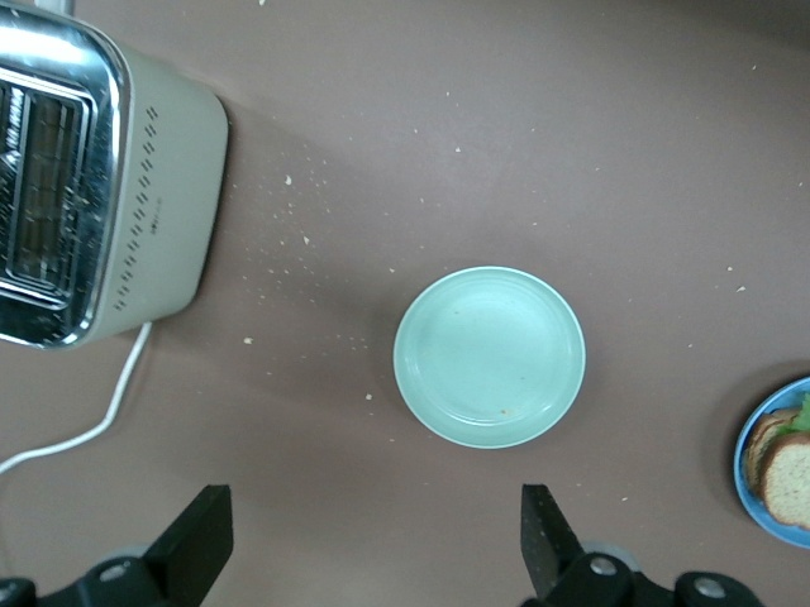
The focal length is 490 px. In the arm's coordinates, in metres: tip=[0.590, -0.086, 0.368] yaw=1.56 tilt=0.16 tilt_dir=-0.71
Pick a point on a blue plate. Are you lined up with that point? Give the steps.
Blue plate: pixel (490, 344)
Where the gripper would land: (434, 296)
Offset right in the picture ≈ 0.061 m
Offset up in the picture ≈ -0.053 m
Picture right, in the arm's axes = (cos(yaw), sin(yaw)) = (cos(1.56), sin(1.56)) = (0.011, 1.000)
Picture up, in the arm's axes = (-sin(yaw), cos(yaw)) = (-1.000, 0.011)
Move = offset right · picture right + offset up · picture up = 0.061 · (0.011, 1.000) + (-0.053) · (-1.000, 0.011) = (0.054, 0.060) m
New position = tip + move = (0.590, -0.086) + (0.054, 0.060) = (0.644, -0.026) m
Length of the move = √(0.054² + 0.060²) = 0.081 m
Lined up (within 0.02 m)? 0.081 ≥ 0.02, so no
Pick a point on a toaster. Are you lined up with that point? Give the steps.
Toaster: pixel (114, 142)
Where the gripper would land: (434, 296)
Offset right in the picture ≈ -0.219 m
Offset up in the picture ≈ 0.143 m
Picture right, in the arm's axes = (cos(yaw), sin(yaw)) = (cos(1.56), sin(1.56)) = (0.011, 1.000)
Picture up, in the arm's axes = (-sin(yaw), cos(yaw)) = (-1.000, 0.011)
Move = offset right · picture right + offset up · picture up = -0.219 · (0.011, 1.000) + 0.143 · (-1.000, 0.011) = (-0.145, -0.217) m
New position = tip + move = (0.590, -0.086) + (-0.145, -0.217) = (0.445, -0.303) m
Length of the move = √((-0.145)² + (-0.217)²) = 0.261 m
Lined up (within 0.02 m)? 0.261 ≥ 0.02, so no
